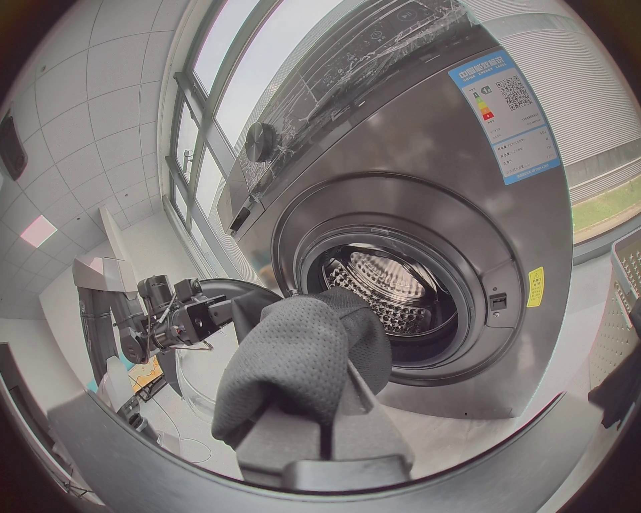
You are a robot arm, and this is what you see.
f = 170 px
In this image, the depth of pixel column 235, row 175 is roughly thirty centimetres.
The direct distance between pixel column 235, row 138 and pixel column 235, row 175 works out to one hundred thirty-two centimetres.
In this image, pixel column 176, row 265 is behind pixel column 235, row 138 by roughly one hundred eighty-eight centimetres.
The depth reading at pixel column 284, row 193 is twenty-five centimetres.
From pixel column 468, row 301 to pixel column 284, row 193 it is thirty centimetres.
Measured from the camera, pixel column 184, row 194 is two hundred nineteen centimetres away.
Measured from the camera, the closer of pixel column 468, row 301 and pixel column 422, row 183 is pixel column 422, row 183.
